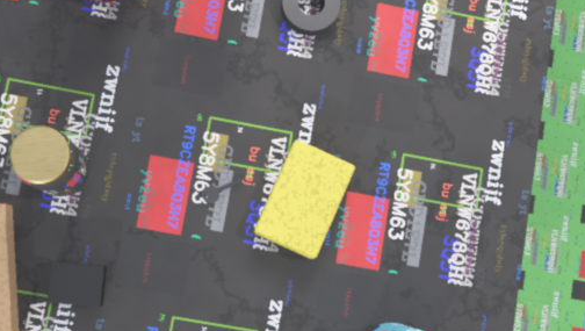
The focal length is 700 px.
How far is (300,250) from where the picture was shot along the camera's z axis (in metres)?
0.780

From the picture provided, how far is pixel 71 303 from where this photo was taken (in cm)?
74.4

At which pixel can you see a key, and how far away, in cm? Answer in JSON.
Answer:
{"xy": [215, 192], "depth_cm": 80.4}

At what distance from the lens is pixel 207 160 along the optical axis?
811mm

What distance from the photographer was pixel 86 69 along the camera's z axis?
80.7 cm

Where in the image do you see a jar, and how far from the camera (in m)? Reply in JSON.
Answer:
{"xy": [49, 160], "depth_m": 0.672}

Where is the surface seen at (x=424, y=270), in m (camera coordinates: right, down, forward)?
(0.154, 0.122, 0.827)

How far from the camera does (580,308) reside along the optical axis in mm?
1678

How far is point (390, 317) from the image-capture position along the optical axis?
0.814 meters

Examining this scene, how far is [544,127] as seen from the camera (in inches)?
68.03

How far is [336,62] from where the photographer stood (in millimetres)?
848
